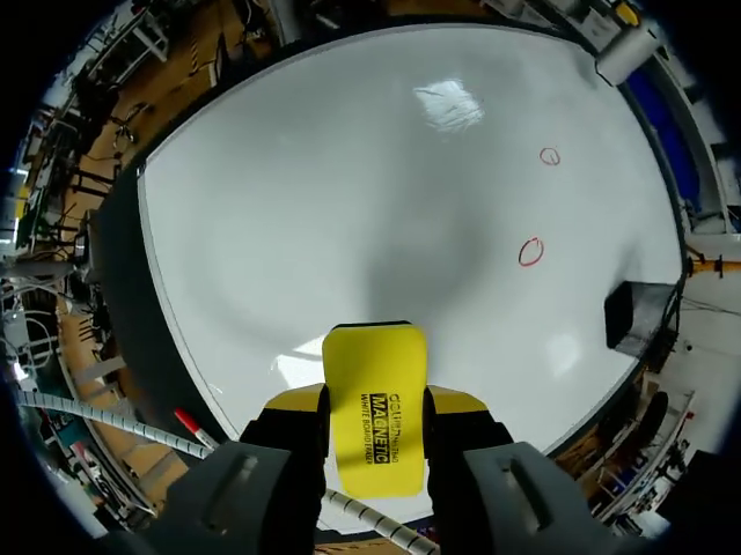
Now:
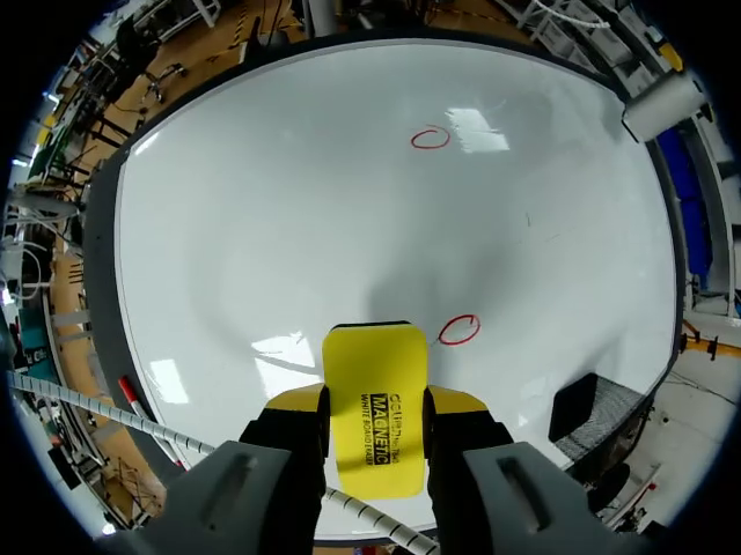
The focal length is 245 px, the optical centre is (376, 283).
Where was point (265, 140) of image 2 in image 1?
[325, 118]
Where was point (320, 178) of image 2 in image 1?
[393, 144]
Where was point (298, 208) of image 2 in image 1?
[381, 170]
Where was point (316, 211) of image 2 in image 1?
[399, 170]
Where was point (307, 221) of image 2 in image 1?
[393, 180]
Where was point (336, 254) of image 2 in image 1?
[427, 204]
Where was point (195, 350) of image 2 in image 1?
[286, 338]
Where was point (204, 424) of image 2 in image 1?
hidden
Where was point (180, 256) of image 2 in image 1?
[249, 241]
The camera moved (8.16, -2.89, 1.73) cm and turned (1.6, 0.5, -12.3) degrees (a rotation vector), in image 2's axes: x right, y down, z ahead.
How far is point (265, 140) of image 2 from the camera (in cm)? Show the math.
Same point in image 1: (325, 118)
Lens distortion: too large to triangulate
Depth ≈ 17.3 cm
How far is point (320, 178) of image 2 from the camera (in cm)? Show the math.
Same point in image 1: (393, 144)
Lens distortion: too large to triangulate
Depth ≈ 17.5 cm
